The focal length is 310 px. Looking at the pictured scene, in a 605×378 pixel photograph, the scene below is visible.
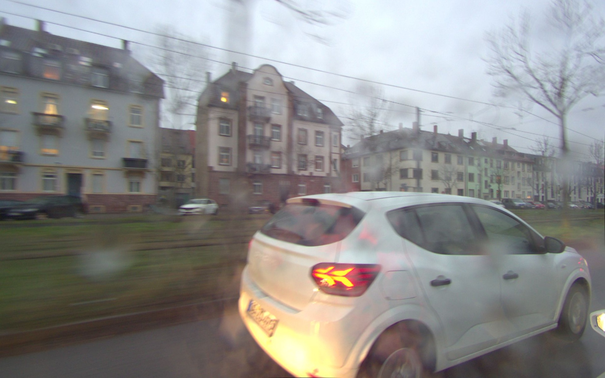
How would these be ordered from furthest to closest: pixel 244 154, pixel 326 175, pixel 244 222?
pixel 326 175
pixel 244 154
pixel 244 222

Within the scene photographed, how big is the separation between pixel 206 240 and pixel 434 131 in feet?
206

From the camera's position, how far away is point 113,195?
3154 centimetres

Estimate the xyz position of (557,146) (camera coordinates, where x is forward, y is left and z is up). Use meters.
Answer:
(12.11, -9.87, 1.68)

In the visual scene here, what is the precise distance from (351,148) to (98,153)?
4886cm

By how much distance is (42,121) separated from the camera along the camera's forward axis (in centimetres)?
2897

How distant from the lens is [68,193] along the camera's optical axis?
31.1m

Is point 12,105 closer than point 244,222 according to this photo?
No

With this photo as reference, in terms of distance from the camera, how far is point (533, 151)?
3573 cm

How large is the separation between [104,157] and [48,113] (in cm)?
561

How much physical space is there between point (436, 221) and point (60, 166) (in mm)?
36351

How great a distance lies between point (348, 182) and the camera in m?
68.0

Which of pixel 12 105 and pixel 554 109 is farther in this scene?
pixel 12 105

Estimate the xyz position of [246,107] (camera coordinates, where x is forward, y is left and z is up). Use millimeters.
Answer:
(5196, 972, 1351)

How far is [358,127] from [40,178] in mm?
29284

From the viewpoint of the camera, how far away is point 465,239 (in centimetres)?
267

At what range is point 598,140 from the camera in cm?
4102

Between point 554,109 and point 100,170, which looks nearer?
point 554,109

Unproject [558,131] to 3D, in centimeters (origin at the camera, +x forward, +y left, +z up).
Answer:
(1217, -993, 227)

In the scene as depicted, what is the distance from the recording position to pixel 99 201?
31.0 m

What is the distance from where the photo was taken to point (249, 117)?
5361 mm

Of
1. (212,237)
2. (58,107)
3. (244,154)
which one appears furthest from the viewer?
(58,107)

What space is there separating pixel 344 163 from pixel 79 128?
49.7 metres
